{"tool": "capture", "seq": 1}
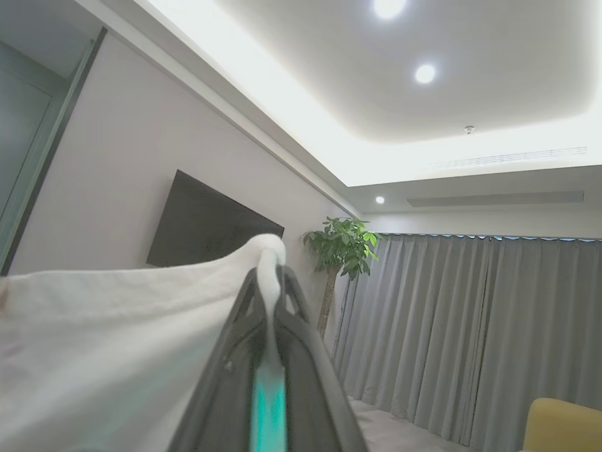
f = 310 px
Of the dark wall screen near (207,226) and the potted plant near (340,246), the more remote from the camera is the potted plant.
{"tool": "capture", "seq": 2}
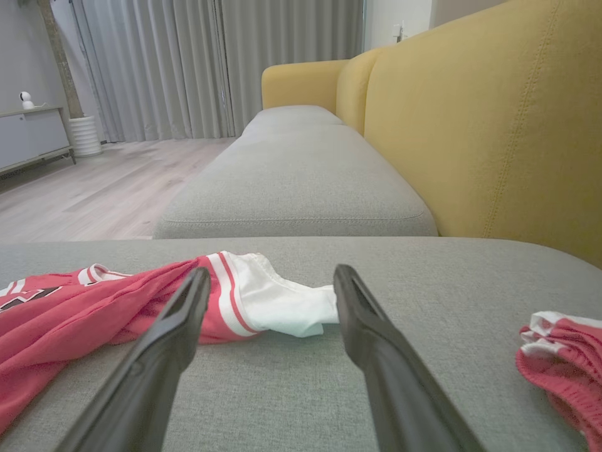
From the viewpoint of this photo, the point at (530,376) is 0.6 ft away.
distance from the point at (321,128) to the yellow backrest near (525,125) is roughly 3.0 ft
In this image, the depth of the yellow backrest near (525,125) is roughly 1.6 ft.
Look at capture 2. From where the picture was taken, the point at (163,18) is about 10.2 ft away.
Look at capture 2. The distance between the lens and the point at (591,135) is 1.5 ft.
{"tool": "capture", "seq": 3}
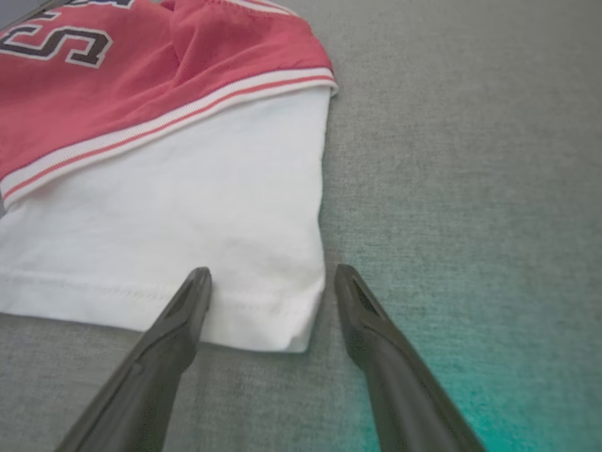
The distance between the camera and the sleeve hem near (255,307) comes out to 0.3 ft.
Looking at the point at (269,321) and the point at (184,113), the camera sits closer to the point at (269,321).
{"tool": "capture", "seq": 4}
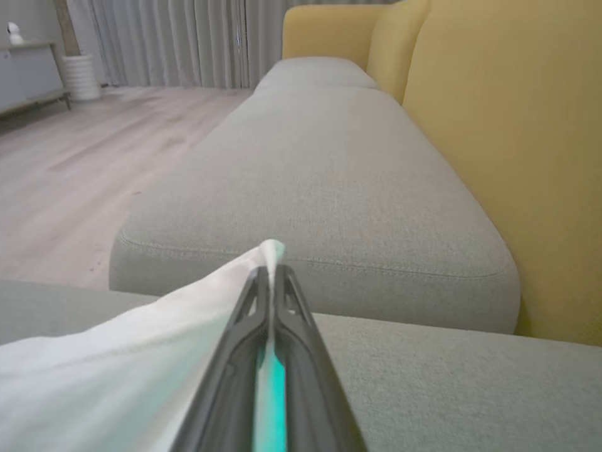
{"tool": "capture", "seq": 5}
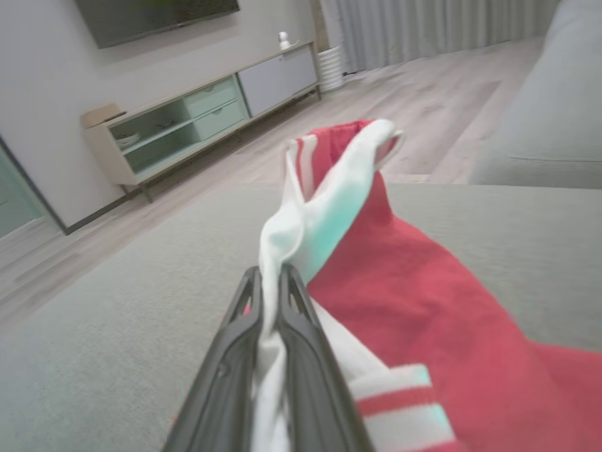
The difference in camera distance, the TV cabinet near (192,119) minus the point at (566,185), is 5.2 ft.
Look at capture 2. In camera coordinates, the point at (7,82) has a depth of 7.3 ft.
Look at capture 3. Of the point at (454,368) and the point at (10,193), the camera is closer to the point at (454,368).
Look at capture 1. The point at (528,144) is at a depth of 8.7 ft.
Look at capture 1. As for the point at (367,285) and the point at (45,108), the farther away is the point at (367,285).
